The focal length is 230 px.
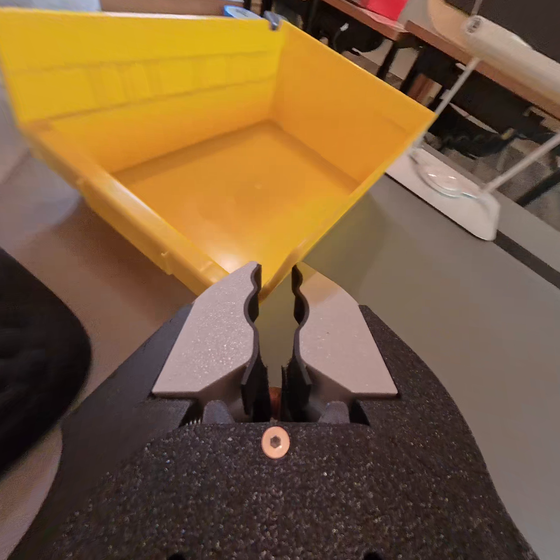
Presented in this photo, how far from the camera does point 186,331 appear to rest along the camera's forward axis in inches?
3.22

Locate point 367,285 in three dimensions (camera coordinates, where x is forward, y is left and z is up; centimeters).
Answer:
(23.8, -8.9, -0.6)

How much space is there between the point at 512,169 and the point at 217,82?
1.420ft

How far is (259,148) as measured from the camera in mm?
305

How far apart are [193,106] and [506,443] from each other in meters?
0.419

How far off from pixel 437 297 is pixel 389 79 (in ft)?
14.484

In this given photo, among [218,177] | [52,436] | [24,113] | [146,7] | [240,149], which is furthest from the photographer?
[146,7]

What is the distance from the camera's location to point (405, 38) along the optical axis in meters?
1.261

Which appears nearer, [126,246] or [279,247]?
[126,246]

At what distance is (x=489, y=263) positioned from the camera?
0.320 m

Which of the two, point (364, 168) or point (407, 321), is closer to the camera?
point (407, 321)

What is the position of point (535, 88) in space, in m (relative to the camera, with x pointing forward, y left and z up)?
(0.266, -0.289, 0.217)

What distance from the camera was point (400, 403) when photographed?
62mm

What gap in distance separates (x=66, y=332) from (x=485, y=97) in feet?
6.290

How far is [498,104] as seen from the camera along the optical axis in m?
1.208

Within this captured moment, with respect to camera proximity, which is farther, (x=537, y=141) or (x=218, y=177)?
(x=537, y=141)

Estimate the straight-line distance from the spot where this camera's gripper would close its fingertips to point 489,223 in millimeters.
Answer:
410

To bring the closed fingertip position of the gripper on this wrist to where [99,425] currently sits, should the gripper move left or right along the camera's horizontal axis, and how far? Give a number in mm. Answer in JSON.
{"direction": "left", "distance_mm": 41}

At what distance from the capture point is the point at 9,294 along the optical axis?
13.4 cm

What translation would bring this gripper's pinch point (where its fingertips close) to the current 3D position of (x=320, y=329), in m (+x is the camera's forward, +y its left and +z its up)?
(-0.061, -0.016, -0.026)

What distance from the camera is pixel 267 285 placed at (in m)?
0.125

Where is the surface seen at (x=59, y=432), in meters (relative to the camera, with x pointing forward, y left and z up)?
(0.122, 0.115, -0.079)

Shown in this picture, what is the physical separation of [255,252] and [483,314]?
26.3cm

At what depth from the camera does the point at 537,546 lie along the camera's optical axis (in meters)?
0.158

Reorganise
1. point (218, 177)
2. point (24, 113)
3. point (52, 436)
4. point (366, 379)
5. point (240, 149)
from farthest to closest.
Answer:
point (240, 149) → point (218, 177) → point (24, 113) → point (52, 436) → point (366, 379)

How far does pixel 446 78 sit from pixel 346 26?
60.4 cm

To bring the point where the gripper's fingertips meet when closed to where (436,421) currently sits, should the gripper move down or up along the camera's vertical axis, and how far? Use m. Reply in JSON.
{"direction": "down", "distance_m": 0.043}
